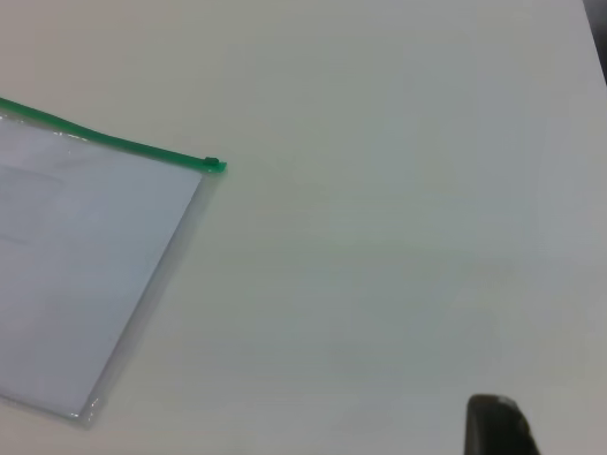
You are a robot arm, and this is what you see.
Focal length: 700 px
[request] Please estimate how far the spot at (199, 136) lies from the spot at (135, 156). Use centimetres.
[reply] 5.6
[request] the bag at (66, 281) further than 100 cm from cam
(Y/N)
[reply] N
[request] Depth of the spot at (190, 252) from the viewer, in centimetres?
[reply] 54.2
